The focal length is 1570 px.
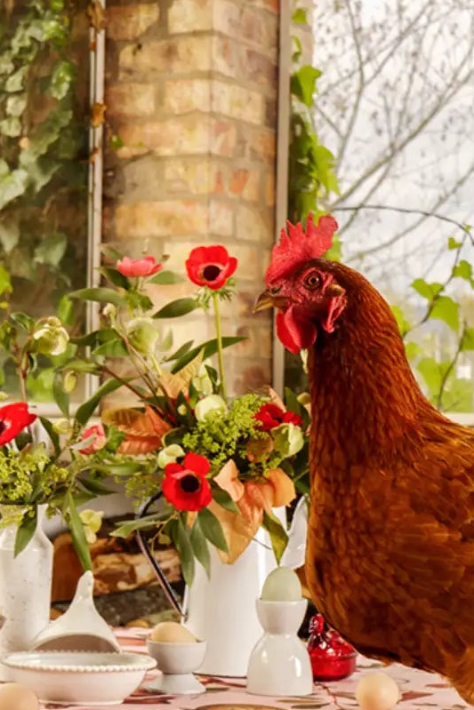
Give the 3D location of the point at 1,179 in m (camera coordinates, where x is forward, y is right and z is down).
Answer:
(4.39, -0.66, -0.49)

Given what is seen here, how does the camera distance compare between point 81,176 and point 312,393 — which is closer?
point 312,393

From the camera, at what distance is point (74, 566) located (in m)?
3.63

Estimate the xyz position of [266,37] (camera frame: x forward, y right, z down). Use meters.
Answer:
(4.89, 0.09, -0.98)

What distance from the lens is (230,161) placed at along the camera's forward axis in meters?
4.72

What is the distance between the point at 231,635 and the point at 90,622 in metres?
0.20

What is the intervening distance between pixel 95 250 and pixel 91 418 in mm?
2410

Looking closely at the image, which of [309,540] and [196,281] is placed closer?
[309,540]

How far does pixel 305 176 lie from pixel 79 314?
0.83m

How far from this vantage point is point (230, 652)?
2177 millimetres

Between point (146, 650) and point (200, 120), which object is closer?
point (146, 650)

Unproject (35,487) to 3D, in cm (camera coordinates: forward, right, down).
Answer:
(212, -27, 18)

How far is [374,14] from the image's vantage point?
480 cm

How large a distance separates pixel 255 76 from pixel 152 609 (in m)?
1.67

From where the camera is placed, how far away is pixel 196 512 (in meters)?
2.06

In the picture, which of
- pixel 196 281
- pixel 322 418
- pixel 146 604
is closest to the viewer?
pixel 322 418

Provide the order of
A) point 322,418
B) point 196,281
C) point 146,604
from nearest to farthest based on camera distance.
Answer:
point 322,418 < point 196,281 < point 146,604

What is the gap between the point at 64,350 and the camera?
2.27m

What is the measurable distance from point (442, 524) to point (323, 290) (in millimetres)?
261

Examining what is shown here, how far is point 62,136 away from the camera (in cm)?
466

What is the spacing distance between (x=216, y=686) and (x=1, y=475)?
1.34 ft

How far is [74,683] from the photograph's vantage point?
6.48 feet

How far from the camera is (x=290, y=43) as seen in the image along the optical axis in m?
4.92
